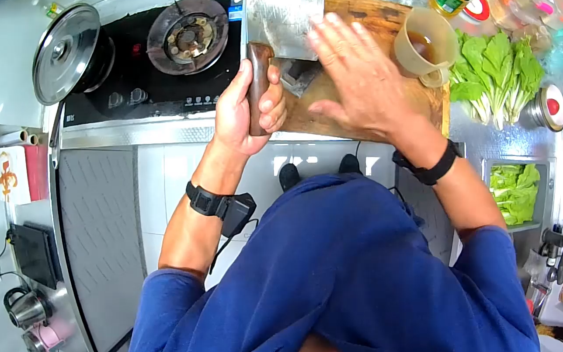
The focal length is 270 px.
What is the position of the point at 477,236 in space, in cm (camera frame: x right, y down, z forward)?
(26.6, 8.5, 28.6)

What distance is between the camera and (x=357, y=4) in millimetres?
603

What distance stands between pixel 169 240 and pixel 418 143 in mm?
383

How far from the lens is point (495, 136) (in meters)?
0.626

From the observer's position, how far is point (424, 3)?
625 millimetres

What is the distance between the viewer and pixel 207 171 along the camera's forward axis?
0.359 meters

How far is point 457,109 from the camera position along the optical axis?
651 millimetres

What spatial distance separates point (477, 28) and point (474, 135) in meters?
0.368

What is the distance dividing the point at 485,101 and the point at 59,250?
1613 millimetres

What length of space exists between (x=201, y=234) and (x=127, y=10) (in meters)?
0.832

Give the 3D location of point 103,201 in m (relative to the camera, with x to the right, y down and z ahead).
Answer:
(-0.933, 0.142, 1.180)

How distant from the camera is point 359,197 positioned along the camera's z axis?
0.400 m

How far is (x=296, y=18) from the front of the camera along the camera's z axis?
308mm

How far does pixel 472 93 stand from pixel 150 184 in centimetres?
174.2

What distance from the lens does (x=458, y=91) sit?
24.01 inches

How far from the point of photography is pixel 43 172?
76.2 cm

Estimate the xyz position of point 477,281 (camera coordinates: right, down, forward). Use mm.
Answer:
(203, 112, 209)

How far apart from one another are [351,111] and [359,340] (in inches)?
10.66
